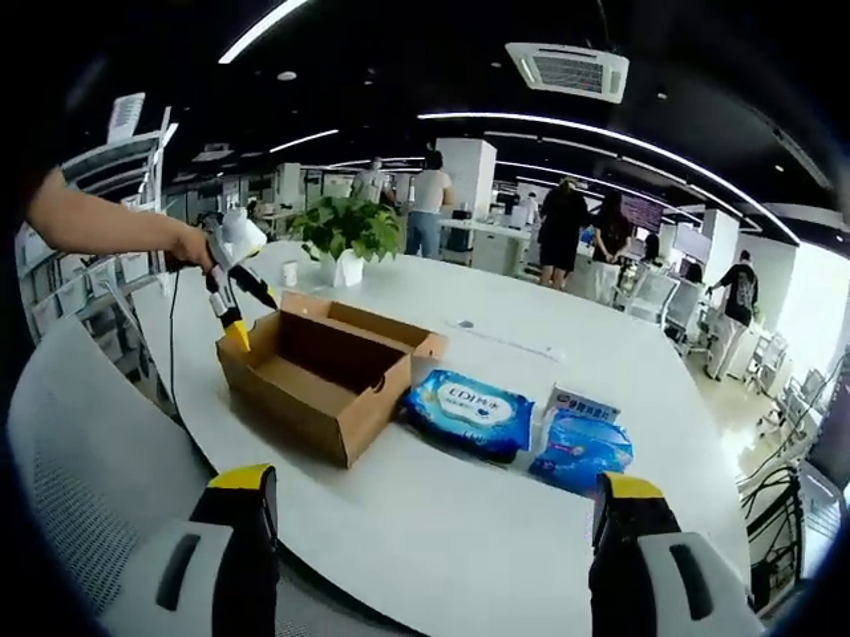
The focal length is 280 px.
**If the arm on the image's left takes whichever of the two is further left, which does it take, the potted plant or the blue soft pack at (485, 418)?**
the potted plant

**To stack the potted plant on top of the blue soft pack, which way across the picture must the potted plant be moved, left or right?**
right

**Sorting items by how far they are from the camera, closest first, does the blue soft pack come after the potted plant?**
no

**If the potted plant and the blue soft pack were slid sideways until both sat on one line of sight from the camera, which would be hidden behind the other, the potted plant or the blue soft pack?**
the potted plant

